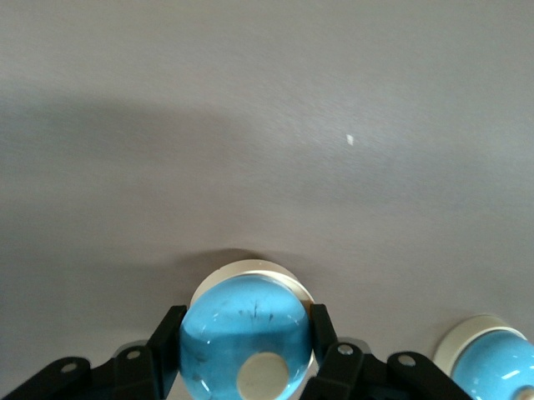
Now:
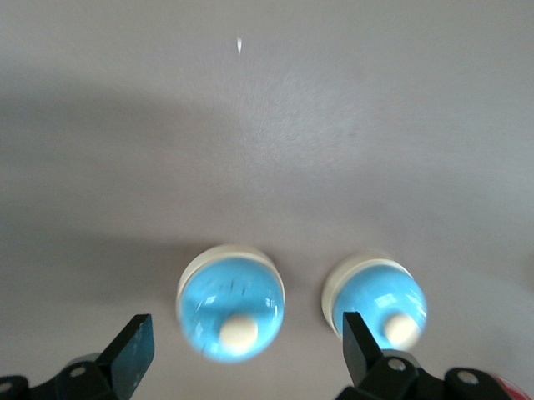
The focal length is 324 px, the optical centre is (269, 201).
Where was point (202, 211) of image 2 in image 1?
[318, 299]
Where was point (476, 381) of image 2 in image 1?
on the gripper
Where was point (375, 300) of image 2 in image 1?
[501, 377]
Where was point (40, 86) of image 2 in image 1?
[170, 206]
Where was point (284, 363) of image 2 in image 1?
out of view
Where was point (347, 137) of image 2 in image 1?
[453, 211]
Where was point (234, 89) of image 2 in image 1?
[347, 183]
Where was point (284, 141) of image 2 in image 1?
[393, 224]
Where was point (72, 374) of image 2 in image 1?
on the gripper
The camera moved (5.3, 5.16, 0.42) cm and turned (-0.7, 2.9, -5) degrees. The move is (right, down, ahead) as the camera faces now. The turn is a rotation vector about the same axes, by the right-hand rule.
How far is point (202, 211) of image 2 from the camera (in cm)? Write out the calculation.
In image 1: (318, 299)
Lens distortion: small
Without the rotation = (318, 299) rotated by (0.7, -2.9, 5) degrees = (293, 297)
Shift in x = 293 - 202 = 91 px
Pixels from centre = 293 - 269 = 24 px
Depth = (focal length * move right - pixels from centre * move ahead) / shift = (324 * 5.3 - 24 * 0.42) / 91 = (1717.2 - 10.08) / 91 = 1707.12 / 91 = 18.8 cm
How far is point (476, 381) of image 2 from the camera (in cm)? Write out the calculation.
In image 1: it moves with the camera, so can't triangulate
Estimated depth: about 9.3 cm
